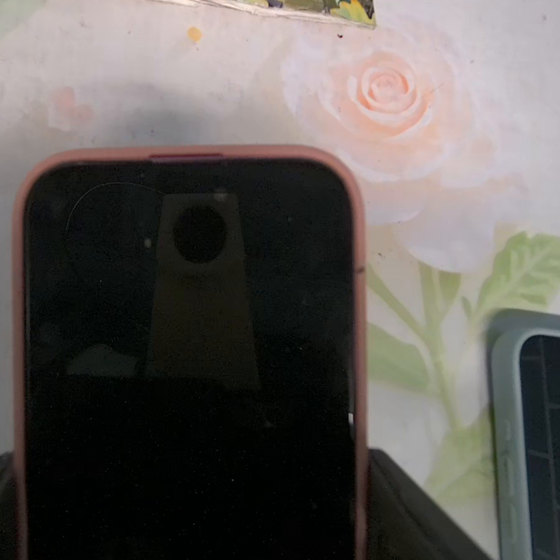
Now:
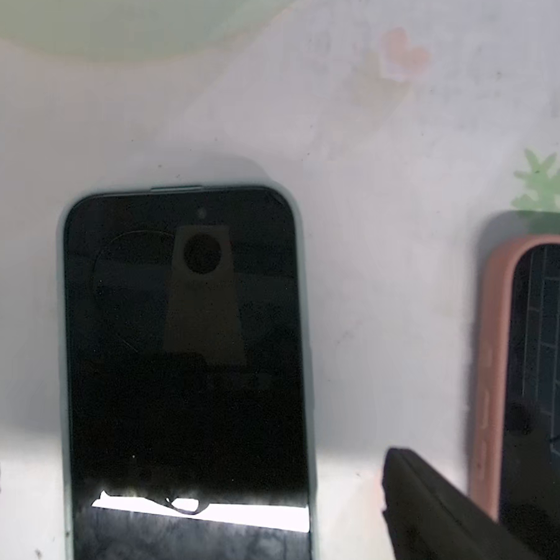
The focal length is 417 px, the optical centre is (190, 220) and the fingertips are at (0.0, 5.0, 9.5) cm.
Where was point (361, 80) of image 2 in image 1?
[29, 126]
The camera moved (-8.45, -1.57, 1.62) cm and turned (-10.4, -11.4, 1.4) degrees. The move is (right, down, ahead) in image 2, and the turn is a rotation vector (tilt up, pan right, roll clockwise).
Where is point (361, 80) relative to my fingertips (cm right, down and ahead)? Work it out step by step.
In image 1: (29, 126)
Lens distortion: small
Corrected for the turn = (29, 126) rotated by (10.4, 11.4, -1.4) degrees = (109, 53)
Parallax in x = 109 - 361 = -252 px
Pixels from centre = 109 - 190 = -81 px
Depth = (focal length * move right - pixels from centre * move ahead) / parallax = (417 * (-8.45) - (-81) * 1.62) / (-252) = (-3523.65 - (-131.22)) / (-252) = -3392.43 / (-252) = 13.5 cm
Right of the camera: about 5.6 cm
Down from the camera: about -4.3 cm
Offset = (right, down, depth) - fingertips = (5.6, -4.3, 13.5) - (0.0, 5.0, 9.5) = (5.6, -9.3, 4.0) cm
Would closing now pinch that exact spot? no
